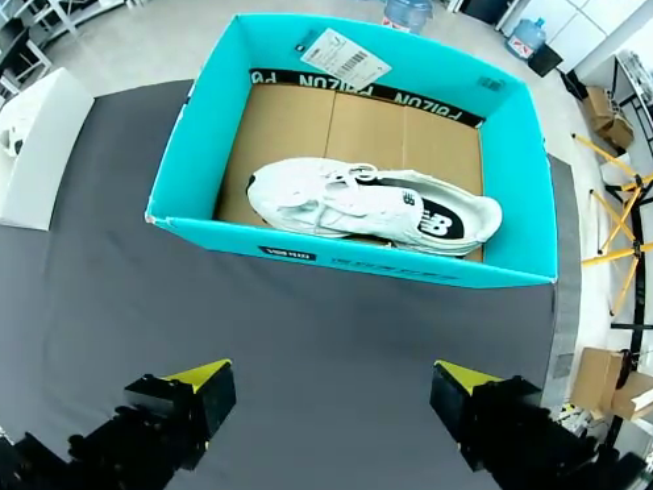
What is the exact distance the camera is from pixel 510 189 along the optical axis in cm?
31.5

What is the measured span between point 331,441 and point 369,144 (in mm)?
433

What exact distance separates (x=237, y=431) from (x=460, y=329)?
35.2cm

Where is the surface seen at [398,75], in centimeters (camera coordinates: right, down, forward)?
(10.1, -24.8, 33.9)

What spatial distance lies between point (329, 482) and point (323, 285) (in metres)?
0.31

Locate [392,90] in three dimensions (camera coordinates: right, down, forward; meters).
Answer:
(0.100, -0.241, 0.372)

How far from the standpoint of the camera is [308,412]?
0.32m

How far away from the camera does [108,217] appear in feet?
1.15

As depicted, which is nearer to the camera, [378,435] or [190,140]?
[190,140]

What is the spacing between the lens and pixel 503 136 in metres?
0.33

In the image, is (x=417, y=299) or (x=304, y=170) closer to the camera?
(x=304, y=170)

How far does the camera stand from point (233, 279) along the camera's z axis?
1.140 ft

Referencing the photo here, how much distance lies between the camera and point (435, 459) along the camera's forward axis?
31.4 cm

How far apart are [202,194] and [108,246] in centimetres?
21.3

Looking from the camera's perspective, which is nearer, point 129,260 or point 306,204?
point 306,204

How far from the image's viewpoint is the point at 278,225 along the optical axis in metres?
0.32

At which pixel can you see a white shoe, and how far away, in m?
(373, 204), 0.276 m

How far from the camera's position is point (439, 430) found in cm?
32.4
